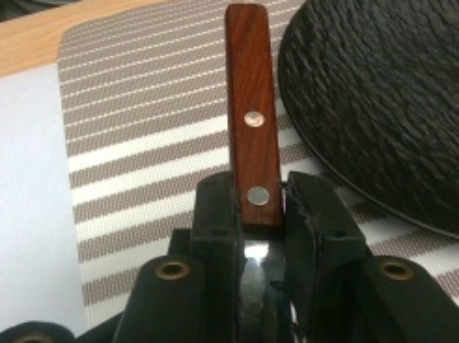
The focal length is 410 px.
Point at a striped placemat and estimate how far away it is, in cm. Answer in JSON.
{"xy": [140, 66], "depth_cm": 26.9}
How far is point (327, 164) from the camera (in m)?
0.189
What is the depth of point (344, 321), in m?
0.079
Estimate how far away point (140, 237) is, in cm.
20.5
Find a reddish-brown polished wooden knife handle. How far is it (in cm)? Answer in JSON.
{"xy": [250, 77], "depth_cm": 12.0}
